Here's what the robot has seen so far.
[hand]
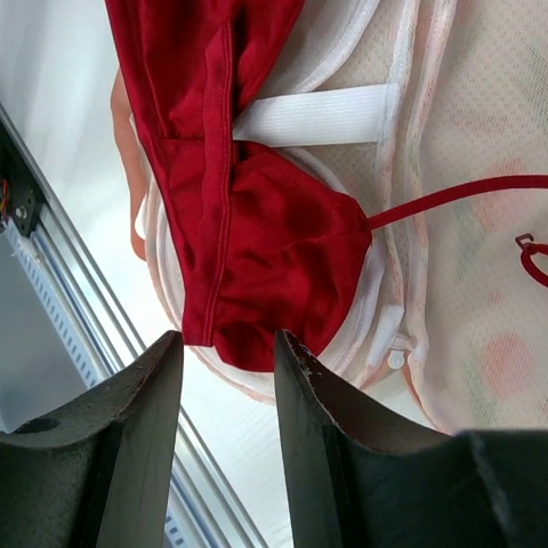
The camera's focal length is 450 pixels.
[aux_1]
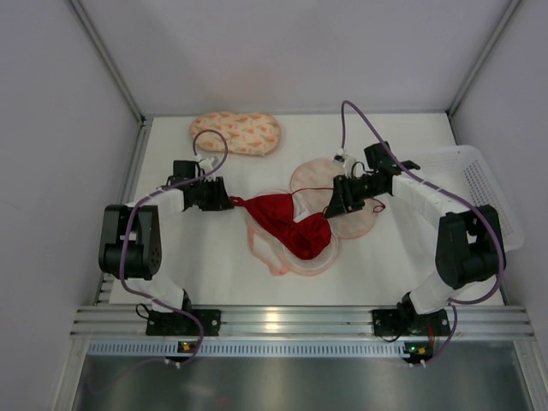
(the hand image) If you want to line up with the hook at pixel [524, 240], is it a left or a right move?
That's right.
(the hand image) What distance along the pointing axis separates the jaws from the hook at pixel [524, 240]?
4 cm more.
